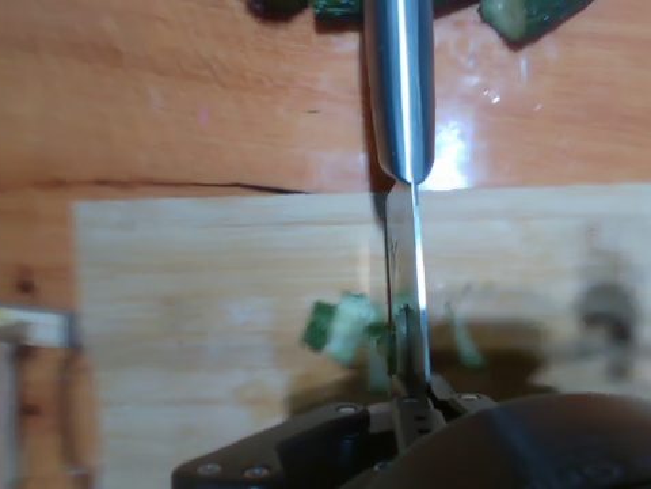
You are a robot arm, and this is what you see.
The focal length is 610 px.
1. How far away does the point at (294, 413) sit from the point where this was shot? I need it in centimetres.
32.5 cm
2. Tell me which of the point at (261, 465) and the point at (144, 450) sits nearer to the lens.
the point at (261, 465)
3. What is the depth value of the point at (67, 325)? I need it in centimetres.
34.3 cm
